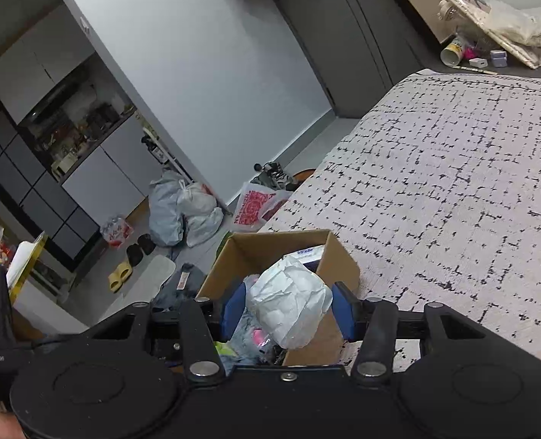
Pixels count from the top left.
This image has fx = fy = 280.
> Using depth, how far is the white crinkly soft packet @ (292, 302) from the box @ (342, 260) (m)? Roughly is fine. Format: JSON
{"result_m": 0.16}
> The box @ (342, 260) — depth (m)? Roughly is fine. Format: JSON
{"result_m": 0.28}
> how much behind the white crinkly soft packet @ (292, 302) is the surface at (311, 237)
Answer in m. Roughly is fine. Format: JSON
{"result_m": 0.17}
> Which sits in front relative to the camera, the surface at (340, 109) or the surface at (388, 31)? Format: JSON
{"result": "surface at (388, 31)"}
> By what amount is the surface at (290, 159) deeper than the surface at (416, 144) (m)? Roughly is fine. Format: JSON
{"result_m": 1.15}
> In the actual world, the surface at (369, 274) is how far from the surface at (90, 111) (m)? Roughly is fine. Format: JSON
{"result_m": 2.77}
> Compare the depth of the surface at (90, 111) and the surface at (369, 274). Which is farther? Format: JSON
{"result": "surface at (90, 111)"}
